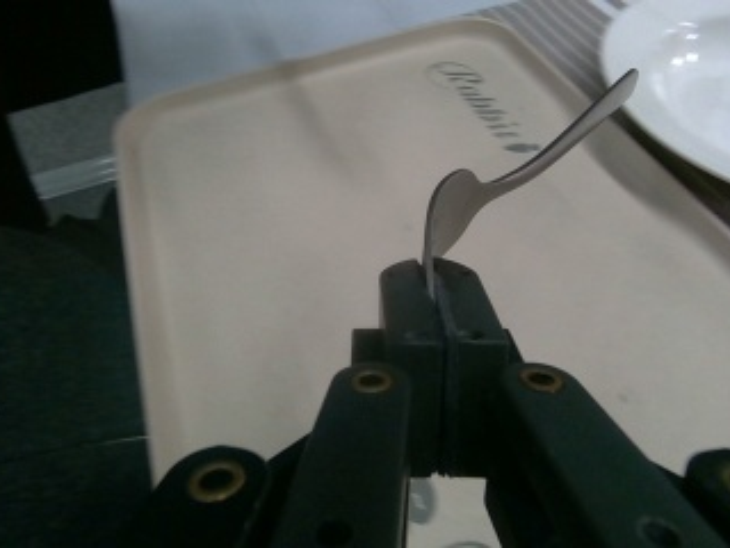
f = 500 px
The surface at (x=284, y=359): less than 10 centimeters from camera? nope
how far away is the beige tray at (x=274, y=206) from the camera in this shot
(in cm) 26.8 centimeters
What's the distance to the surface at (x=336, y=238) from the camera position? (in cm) 25.3 centimeters
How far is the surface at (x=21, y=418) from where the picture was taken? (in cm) 20.0 centimeters
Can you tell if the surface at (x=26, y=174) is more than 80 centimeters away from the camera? nope
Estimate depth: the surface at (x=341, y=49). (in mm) 333 millimeters
